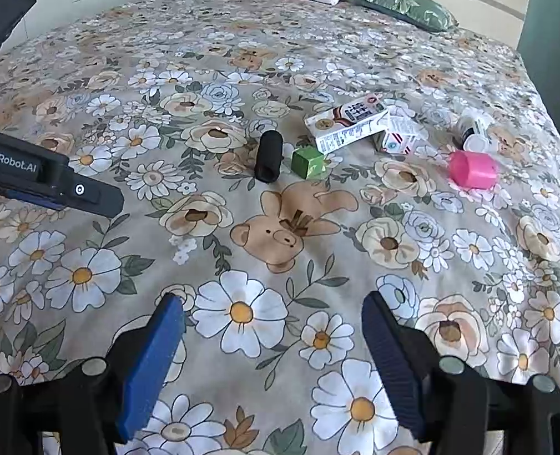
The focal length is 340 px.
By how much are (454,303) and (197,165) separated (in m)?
0.354

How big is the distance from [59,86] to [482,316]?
2.789 ft

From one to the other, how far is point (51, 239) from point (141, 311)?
0.513 feet

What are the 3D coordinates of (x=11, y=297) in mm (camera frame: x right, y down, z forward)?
(-269, 74, 259)

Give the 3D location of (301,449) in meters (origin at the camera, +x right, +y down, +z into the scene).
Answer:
(0.016, 0.161, 0.209)

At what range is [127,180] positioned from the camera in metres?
0.399

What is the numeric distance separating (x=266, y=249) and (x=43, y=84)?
682 mm

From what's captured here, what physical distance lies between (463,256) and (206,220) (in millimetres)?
297

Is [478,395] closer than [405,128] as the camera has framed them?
Yes

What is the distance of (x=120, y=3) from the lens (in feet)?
6.482

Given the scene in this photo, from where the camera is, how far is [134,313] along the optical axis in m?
0.265

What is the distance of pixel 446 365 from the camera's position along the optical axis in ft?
0.246

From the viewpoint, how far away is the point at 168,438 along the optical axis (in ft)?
0.660

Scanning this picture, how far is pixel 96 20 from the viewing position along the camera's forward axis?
1015 mm

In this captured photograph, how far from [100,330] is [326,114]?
0.406 m

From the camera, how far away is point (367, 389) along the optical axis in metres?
0.246

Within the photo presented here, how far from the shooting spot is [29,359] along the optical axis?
22.7 centimetres

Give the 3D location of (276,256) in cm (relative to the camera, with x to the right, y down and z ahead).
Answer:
(-0.4, 2.8, 33.8)

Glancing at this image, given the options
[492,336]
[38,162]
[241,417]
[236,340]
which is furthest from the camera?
[492,336]

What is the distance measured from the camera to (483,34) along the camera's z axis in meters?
1.398

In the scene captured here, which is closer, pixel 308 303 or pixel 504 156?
pixel 308 303

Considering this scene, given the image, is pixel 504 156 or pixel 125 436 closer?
pixel 125 436

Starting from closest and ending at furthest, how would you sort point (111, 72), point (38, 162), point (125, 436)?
1. point (125, 436)
2. point (38, 162)
3. point (111, 72)
